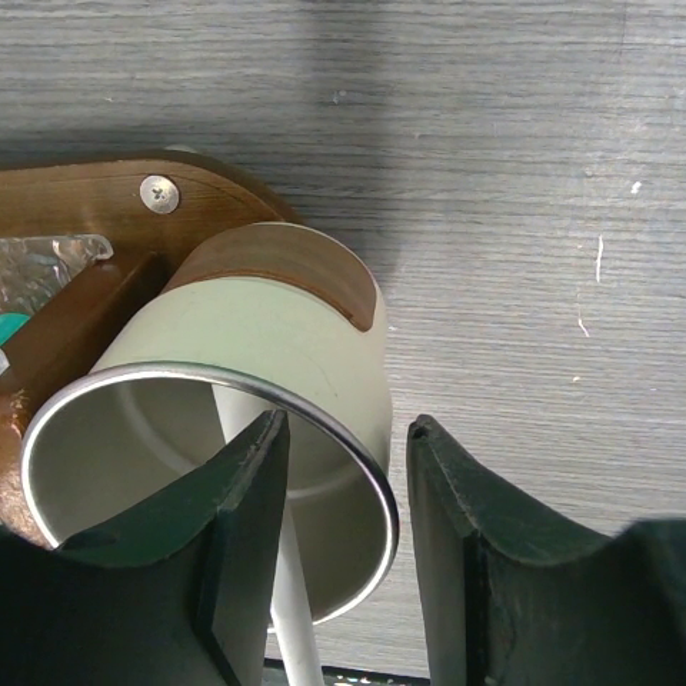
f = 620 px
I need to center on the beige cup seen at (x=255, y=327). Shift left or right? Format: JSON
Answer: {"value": "left"}
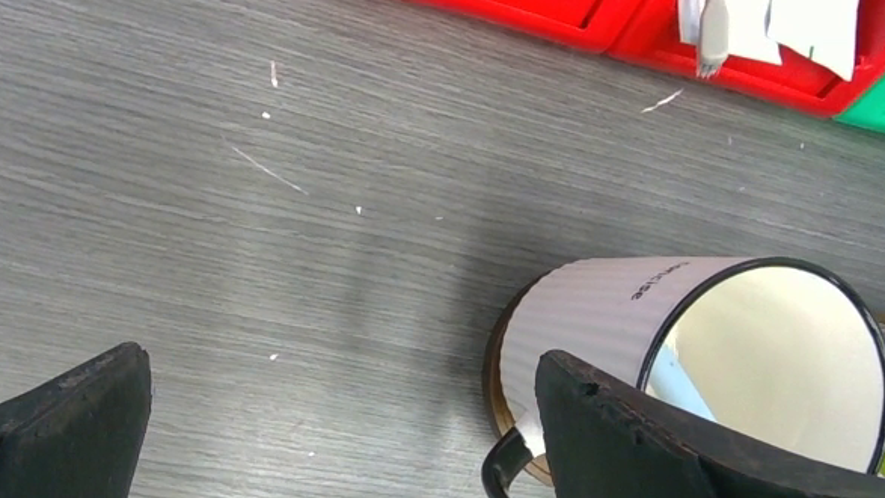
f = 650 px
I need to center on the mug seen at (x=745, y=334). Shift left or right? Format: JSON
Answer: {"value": "right"}
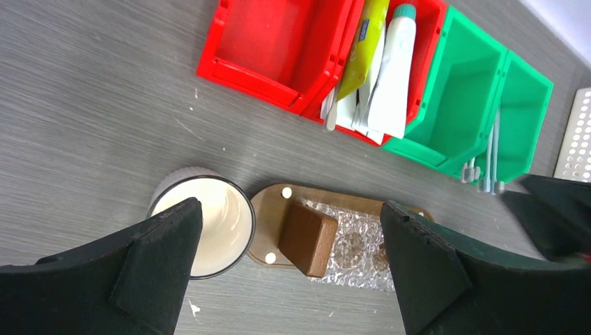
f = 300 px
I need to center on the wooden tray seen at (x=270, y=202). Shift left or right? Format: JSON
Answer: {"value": "left"}
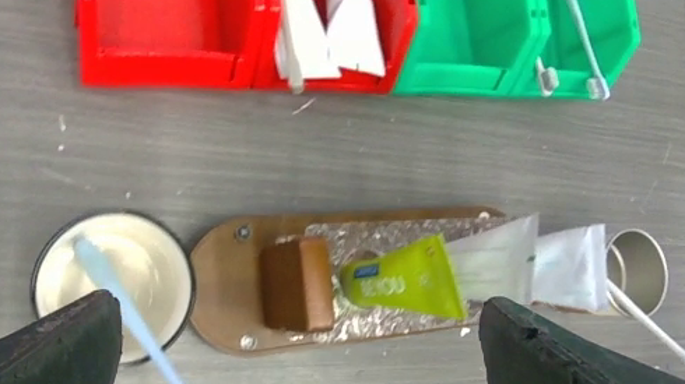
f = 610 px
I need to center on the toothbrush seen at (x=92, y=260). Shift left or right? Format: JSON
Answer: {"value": "left"}
